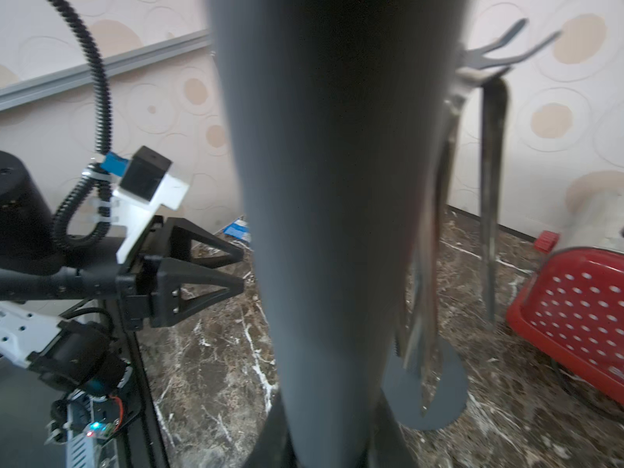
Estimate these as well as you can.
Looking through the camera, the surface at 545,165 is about 18in away.
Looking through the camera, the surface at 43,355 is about 16in away.
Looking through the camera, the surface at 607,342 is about 11in away.
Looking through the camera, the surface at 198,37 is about 25in away.
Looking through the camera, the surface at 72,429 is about 18in away.
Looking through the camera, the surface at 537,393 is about 13in away.
